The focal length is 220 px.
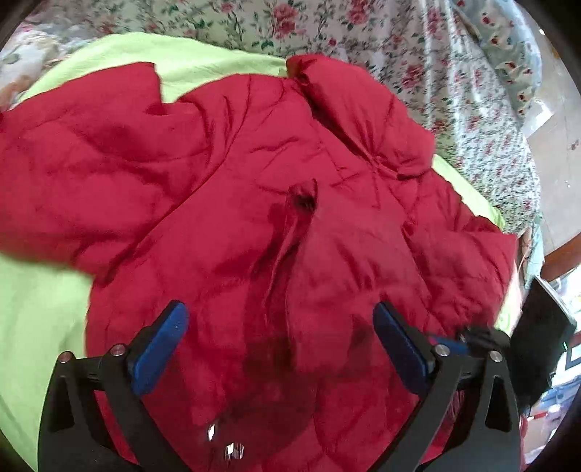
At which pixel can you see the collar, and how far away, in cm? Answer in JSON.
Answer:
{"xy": [348, 94], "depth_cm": 19.9}

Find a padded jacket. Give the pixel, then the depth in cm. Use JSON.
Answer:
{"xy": [275, 203], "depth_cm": 15.6}

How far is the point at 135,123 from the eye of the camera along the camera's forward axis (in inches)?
4.08

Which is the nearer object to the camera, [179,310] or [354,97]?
[179,310]

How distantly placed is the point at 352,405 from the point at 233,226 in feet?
0.517

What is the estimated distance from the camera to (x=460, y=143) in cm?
36.1

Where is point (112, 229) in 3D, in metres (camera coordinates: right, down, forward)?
(-0.099, -0.005, 0.105)

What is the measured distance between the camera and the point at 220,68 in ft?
0.638

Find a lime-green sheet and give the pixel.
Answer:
(39,309)

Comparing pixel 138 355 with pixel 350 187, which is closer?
pixel 138 355

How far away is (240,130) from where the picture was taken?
157 mm

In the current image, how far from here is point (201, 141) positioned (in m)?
0.138

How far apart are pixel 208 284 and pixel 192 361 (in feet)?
0.158

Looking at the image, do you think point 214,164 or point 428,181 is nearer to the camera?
point 214,164

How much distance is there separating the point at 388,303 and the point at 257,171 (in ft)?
0.397

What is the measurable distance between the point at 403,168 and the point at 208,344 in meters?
0.300

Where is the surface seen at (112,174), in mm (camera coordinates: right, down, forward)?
(-102, -39, 105)

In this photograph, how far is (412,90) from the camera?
0.273m

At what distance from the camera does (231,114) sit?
158mm

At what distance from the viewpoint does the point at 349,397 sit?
0.422ft
